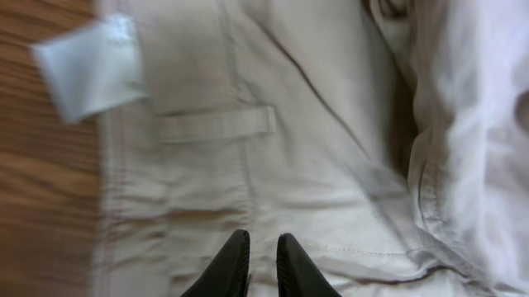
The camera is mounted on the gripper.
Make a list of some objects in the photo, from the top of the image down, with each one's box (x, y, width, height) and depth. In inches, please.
1. beige cloth garment: [93, 0, 436, 297]; 5.6 in
2. white tag: [33, 14, 114, 108]; 4.9 in

